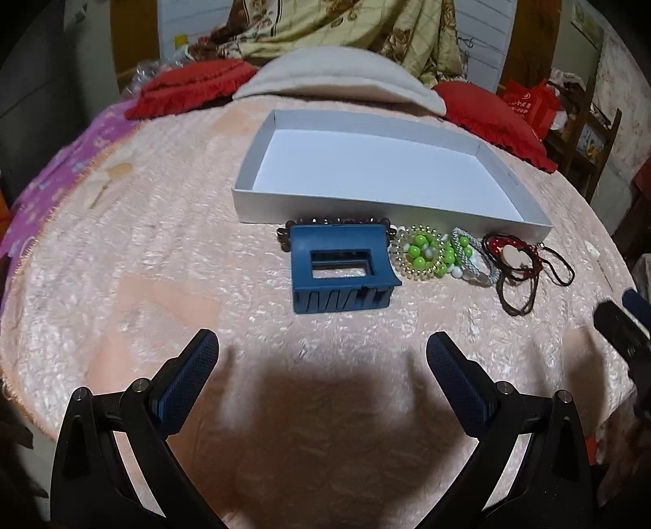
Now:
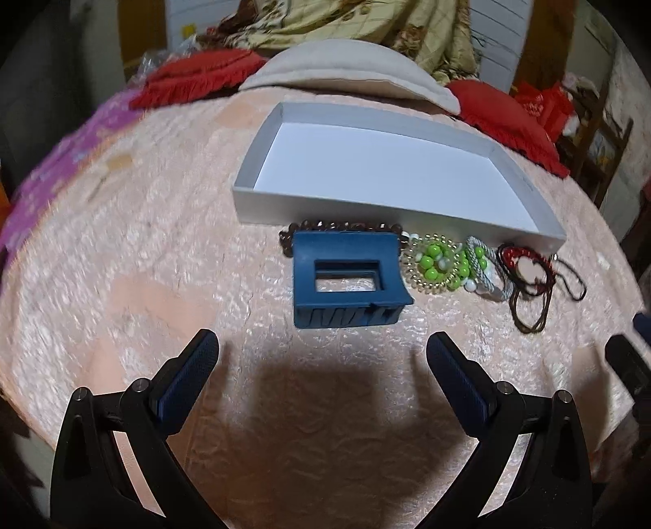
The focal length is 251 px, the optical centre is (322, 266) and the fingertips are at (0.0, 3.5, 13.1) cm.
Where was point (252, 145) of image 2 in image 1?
[248, 151]
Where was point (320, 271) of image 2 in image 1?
[316, 262]
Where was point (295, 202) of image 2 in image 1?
[291, 200]
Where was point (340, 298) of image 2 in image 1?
[335, 282]
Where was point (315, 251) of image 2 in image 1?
[311, 242]
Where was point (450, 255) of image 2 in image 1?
[435, 244]
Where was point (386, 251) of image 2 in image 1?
[376, 241]
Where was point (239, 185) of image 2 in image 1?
[237, 188]
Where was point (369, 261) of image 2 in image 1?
[360, 251]
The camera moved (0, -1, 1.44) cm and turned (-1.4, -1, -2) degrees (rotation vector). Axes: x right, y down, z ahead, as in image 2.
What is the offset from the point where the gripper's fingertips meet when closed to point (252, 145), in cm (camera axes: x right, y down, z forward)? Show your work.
Same point in image 1: (248, 151)
Lens distortion: too large to triangulate
Estimated depth ≈ 19.7 cm
Right of the camera ≈ -6.2 cm
Down from the camera ≈ -10.7 cm
Offset = (right, down, depth) - fingertips = (-6.2, -10.7, 19.7) - (0.0, 3.5, 13.1) = (-6.2, -14.2, 6.6) cm
Between the fingers? no
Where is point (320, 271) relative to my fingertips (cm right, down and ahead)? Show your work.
Same point in image 1: (316, 262)
Lens distortion: small
Corrected for the turn = (316, 262) rotated by (1.4, 1, 2) degrees = (321, 256)
Parallax in y = 256 - 271 = -15 px
Pixels from centre = 256 - 266 = -10 px
Depth = (focal length · move down - pixels from centre · move ahead) / parallax = (251 · (-1) - (-10) · 1.44) / (-15) = (-251 - (-14.4)) / (-15) = -236.6 / (-15) = 15.8 cm
Right of the camera = (x - centre x) · depth / focal length = (320 - 322) · 15.8 / 251 = -0.1 cm
Down from the camera = (y - centre y) · depth / focal length = (271 - 266) · 15.8 / 251 = 0.3 cm
Offset = (right, down, depth) - fingertips = (-0.1, 0.3, 15.8) - (0.0, 3.5, 13.1) = (-0.1, -3.2, 2.7) cm
Between the fingers? no
